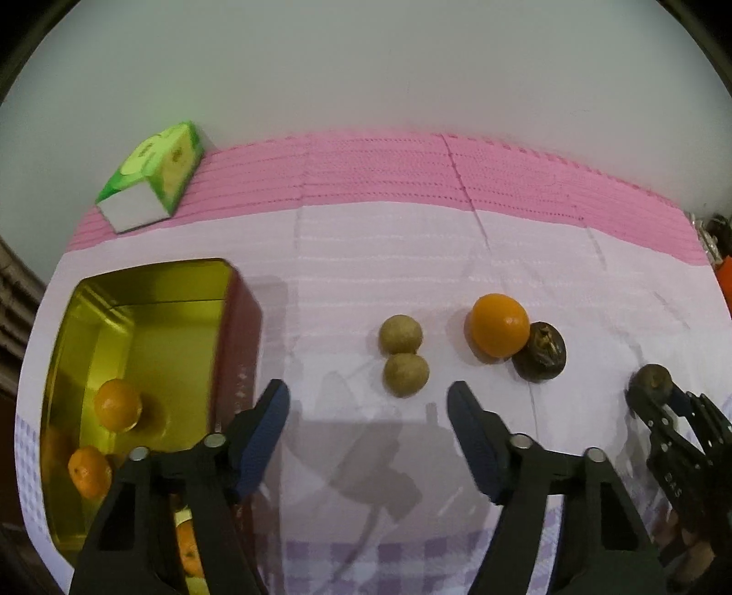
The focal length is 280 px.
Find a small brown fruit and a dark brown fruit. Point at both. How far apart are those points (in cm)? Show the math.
Small brown fruit: pixel (405, 370), depth: about 14.3 cm
Dark brown fruit: pixel (542, 358), depth: about 14.6 cm
Gap across the image: about 8.7 cm
Depth gap = 14.6 - 14.3 = 0.3 cm
Distance = sqrt(gap across the image^2 + depth gap^2) = sqrt(8.7^2 + 0.3^2) = 8.7 cm
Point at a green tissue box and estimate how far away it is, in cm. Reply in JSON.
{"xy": [143, 193], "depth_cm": 19.9}
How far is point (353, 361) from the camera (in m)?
0.166
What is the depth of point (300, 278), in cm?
19.4
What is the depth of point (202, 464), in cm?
6.1
